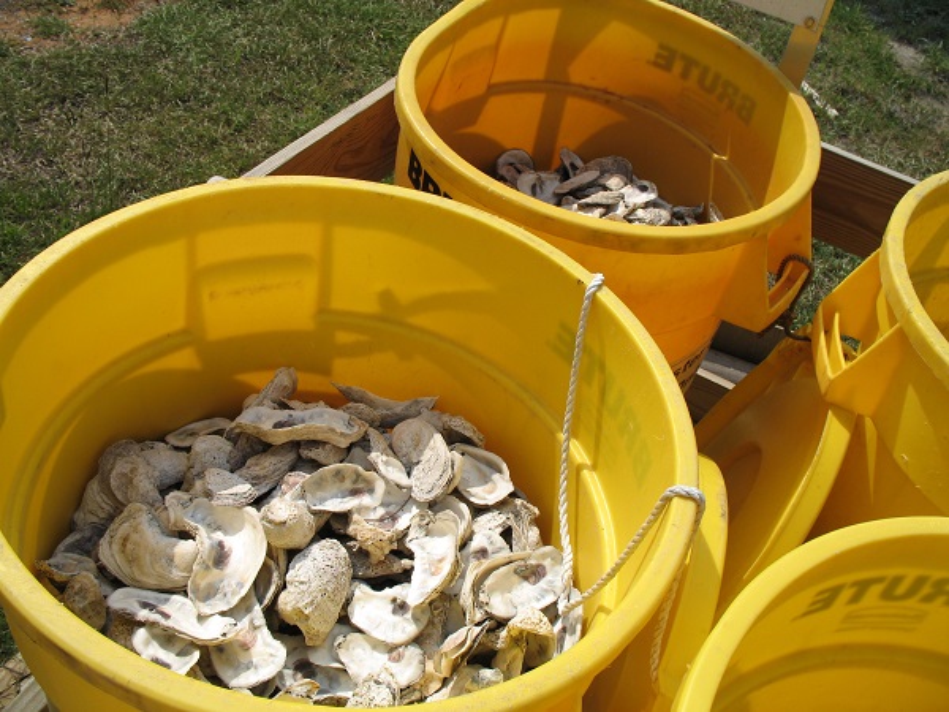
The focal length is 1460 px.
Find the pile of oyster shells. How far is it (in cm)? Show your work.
Position in the image: (317, 554)
Edge pixels: (70, 535), (573, 592)
Apparent size = √((573 - 70)² + (592 - 535)²) = 506 px
Real size ≈ 41.8 cm
Distance from the camera = focal length × real size / apparent size = 1460 × 41.8 / 506 = 120.6 cm
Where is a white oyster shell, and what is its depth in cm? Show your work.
Position in the image: (299, 424)
Edge pixels: (234, 421), (364, 429)
Apparent size = √((364 - 234)² + (429 - 421)²) = 130 px
Real size ≈ 11.4 cm
Distance from the camera = focal length × real size / apparent size = 1460 × 11.4 / 130 = 128.0 cm
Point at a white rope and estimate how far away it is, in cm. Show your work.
Position in the image: (642, 527)
Edge pixels: (595, 274), (655, 673)
Apparent size = √((655 - 595)² + (673 - 274)²) = 403 px
Real size ≈ 31.5 cm
Distance from the camera = focal length × real size / apparent size = 1460 × 31.5 / 403 = 114.1 cm
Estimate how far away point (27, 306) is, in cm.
111.5
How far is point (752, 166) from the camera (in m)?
1.63
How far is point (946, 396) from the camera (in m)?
1.17
